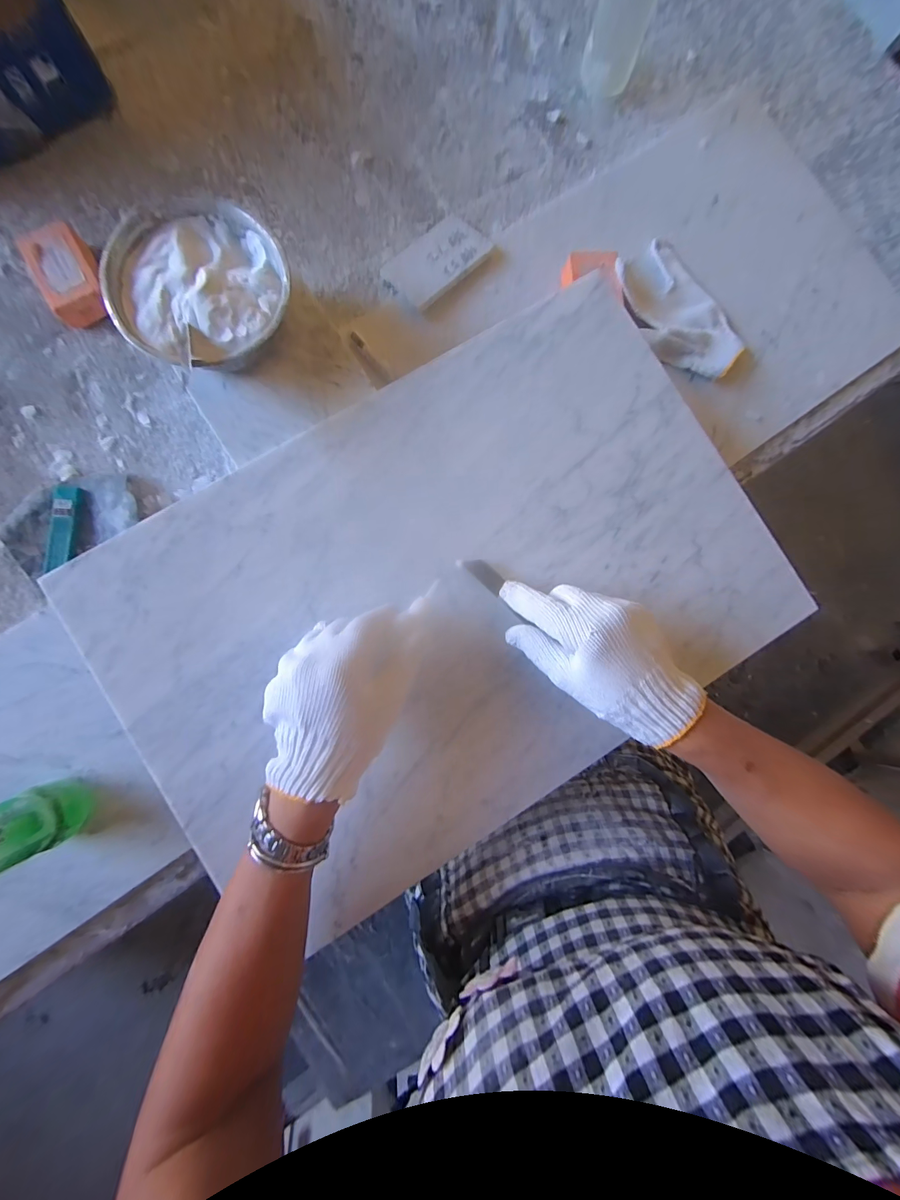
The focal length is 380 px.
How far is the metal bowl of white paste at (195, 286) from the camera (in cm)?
33.7
